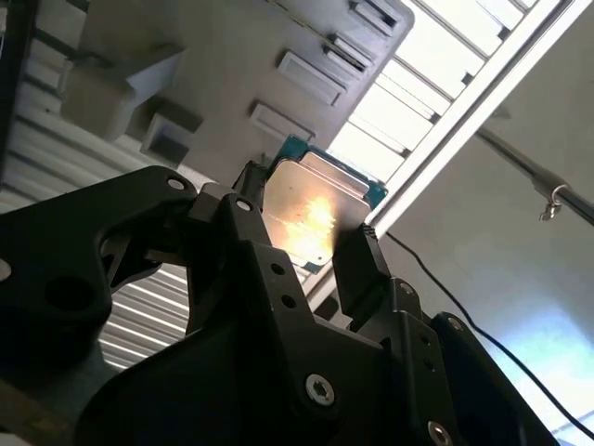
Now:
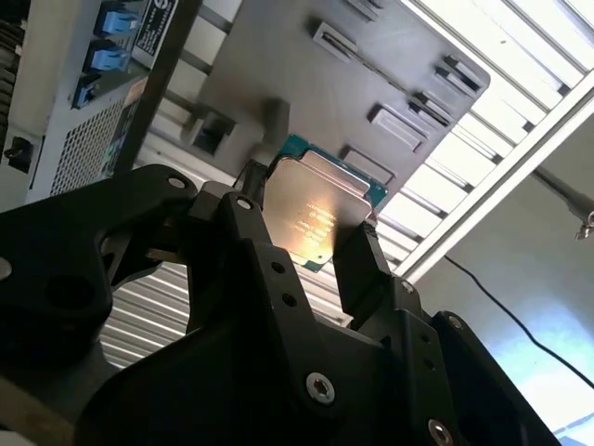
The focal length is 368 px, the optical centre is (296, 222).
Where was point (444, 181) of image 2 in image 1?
[377, 145]
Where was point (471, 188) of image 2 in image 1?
[409, 153]
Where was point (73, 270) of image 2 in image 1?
on the gripper
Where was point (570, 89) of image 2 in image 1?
[510, 31]
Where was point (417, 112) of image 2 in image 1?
[327, 55]
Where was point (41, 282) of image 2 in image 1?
on the gripper
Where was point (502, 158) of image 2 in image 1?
[440, 116]
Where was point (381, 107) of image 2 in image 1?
[291, 52]
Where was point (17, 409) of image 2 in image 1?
on the gripper
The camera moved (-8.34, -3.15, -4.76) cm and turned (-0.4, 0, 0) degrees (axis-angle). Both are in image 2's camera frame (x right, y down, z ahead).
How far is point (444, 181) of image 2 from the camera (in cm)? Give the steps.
Match in image 1: (377, 145)
Lens distortion: small
Without the rotation = (377, 145) rotated by (0.4, 0, 0) degrees = (377, 142)
Shift in x = 377 − 444 = -67 px
Pixels from centre = 377 − 296 = 81 px
Depth = (focal length × move right − pixels from centre × move ahead) / shift = (368 × (-8.34) − 81 × (-4.76)) / (-67) = (-3069.12 − (-385.56)) / (-67) = -2683.56 / (-67) = 40.1 cm
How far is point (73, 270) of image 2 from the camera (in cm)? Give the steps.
Match in image 1: it moves with the camera, so can't triangulate
Depth by eye ≈ 6.5 cm
